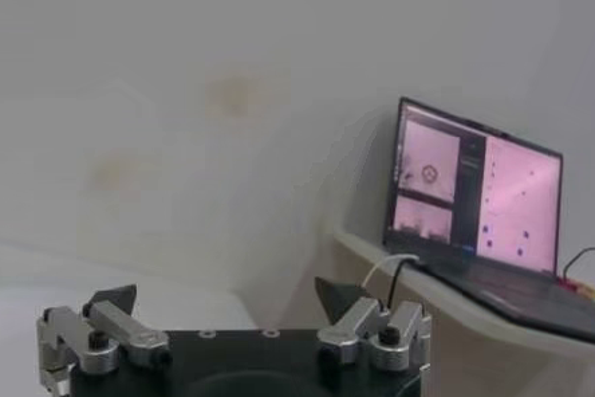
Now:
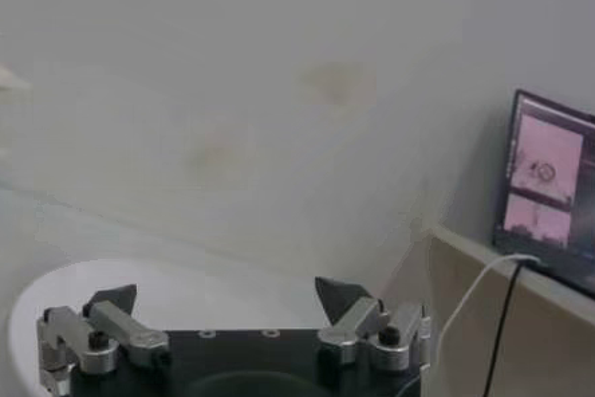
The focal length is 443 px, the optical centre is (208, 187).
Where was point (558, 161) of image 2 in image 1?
[439, 163]
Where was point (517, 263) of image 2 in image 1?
[399, 262]
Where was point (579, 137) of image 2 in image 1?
[456, 139]
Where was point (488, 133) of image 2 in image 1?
[379, 139]
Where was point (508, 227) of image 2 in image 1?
[398, 227]
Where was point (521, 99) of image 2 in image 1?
[405, 106]
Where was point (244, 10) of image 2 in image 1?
[137, 27]
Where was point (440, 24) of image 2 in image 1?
[328, 38]
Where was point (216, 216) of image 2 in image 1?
[122, 233]
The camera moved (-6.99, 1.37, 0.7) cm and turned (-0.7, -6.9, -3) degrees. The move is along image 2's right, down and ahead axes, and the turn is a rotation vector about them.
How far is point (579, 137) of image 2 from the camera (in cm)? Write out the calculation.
In image 1: (456, 139)
Lens distortion: too large to triangulate
Estimated depth ~ 70.7 cm
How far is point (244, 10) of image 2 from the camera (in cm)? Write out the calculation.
In image 1: (137, 27)
Lens distortion: small
Corrected for the turn = (137, 27) rotated by (0.7, 6.9, 3) degrees = (199, 21)
Shift in x = 199 - 244 = -45 px
Pixels from centre = 199 - 208 = -9 px
Depth = (focal length * move right - pixels from centre * move ahead) / shift = (443 * (-6.99) - (-9) * 0.7) / (-45) = (-3096.57 - (-6.3)) / (-45) = -3090.27 / (-45) = 68.7 cm
